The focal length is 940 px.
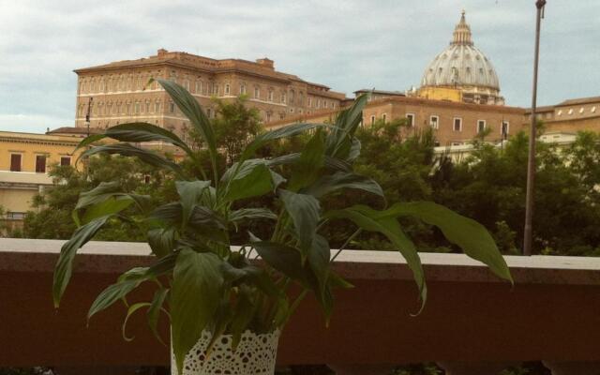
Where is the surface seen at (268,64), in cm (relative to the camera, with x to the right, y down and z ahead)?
(-245, -960, 7350)

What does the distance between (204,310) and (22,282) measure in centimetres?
44

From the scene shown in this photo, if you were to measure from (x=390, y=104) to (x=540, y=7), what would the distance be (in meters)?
20.7

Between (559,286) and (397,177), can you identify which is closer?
(559,286)

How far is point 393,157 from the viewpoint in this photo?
78.0 ft

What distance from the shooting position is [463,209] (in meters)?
23.6

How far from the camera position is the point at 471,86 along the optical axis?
79125 mm

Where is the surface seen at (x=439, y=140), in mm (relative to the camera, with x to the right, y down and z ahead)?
(7262, -2469, 49219)

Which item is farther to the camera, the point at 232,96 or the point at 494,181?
the point at 232,96

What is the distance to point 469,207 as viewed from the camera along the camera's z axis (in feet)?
77.4

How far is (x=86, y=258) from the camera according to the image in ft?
3.67

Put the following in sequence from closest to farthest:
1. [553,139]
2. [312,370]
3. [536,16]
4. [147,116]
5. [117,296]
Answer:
1. [117,296]
2. [312,370]
3. [536,16]
4. [553,139]
5. [147,116]

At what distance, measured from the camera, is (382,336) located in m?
1.27

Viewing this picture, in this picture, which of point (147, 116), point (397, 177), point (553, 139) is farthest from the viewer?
point (147, 116)

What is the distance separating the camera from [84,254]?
1.12 m

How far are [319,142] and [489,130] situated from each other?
95.4 feet

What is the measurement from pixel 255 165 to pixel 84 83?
2883 inches

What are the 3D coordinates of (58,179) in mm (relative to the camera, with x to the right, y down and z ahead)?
(-7399, -244, 28922)

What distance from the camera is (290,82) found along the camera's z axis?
69875mm

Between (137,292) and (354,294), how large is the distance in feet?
0.94

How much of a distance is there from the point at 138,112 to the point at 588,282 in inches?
2575

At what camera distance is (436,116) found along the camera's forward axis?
49500mm

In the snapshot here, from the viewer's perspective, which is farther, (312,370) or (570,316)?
(312,370)
